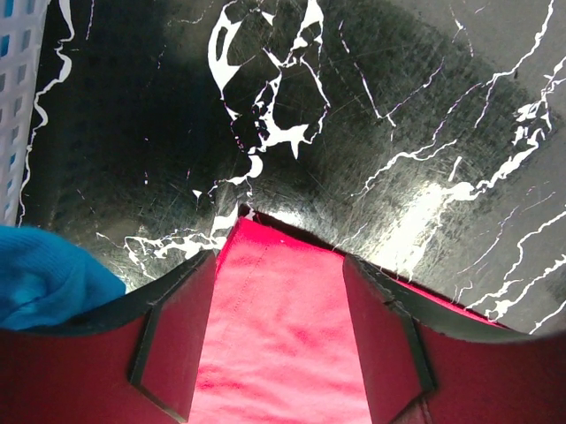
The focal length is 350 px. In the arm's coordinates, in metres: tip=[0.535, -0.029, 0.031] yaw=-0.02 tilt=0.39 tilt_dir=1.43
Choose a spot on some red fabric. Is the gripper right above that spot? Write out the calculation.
Red fabric: pixel (279, 362)
Where the gripper would land: (278, 243)
Offset right in the picture ~ 0.001 m
Offset up in the picture ~ -0.085 m
Picture right, in the arm's axes = (cos(yaw), sin(yaw)) = (cos(-0.02), sin(-0.02)) = (1.000, -0.020)
Picture up, in the arm's axes = (-sin(yaw), cos(yaw)) = (0.020, 1.000)
Move = offset right * picture right + offset up * picture up = 0.001 * (1.000, -0.020) + (-0.085) * (0.020, 1.000) = (-0.001, -0.085) m
New position = tip + move = (0.535, -0.029) + (-0.001, -0.085) = (0.534, -0.114) m
Distance to move = sqrt((-0.001)**2 + (-0.085)**2) = 0.085 m
Lined up (within 0.02 m)? 0.085 >= 0.02, so no
